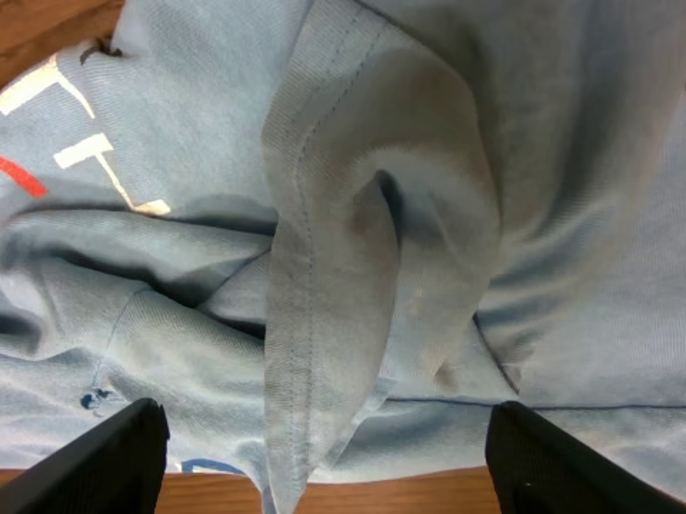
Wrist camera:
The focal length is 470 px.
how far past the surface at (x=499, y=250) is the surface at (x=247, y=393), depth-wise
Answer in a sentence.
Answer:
Depth difference is 0.037 metres.
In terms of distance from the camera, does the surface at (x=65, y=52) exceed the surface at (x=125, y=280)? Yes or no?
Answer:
No
